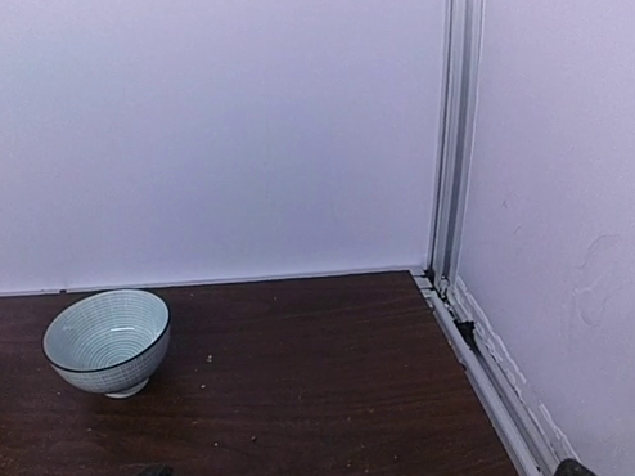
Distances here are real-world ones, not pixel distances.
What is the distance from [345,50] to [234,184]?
0.612ft

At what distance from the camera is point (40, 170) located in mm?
441

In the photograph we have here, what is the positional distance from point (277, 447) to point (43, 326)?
0.309 meters

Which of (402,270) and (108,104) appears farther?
(402,270)

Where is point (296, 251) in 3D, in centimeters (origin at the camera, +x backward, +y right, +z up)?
(-51.6, -2.5, -1.6)

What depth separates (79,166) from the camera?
17.55 inches

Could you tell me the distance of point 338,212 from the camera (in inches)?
19.70

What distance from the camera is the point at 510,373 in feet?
1.251

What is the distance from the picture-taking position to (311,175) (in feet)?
1.575

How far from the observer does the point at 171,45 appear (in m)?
0.407

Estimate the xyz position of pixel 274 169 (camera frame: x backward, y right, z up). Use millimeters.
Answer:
(-473, -47, 75)

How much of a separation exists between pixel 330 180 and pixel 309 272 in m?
0.116

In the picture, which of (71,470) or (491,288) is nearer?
(71,470)

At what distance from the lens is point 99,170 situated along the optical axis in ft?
1.479

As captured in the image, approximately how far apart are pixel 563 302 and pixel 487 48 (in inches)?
10.36

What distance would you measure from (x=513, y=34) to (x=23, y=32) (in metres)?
0.508

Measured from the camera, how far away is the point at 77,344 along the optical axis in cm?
33.0

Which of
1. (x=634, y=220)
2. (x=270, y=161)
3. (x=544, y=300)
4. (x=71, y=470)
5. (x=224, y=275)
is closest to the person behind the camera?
(x=634, y=220)

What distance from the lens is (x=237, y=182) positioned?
474mm

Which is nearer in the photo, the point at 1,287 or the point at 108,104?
the point at 108,104

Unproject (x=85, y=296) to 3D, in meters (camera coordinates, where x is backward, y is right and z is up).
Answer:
(-0.464, -0.275, -0.065)

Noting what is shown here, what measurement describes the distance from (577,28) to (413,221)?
0.993 ft

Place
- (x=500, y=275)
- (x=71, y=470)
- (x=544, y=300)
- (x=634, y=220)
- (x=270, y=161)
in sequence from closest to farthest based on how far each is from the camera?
1. (x=634, y=220)
2. (x=71, y=470)
3. (x=544, y=300)
4. (x=500, y=275)
5. (x=270, y=161)
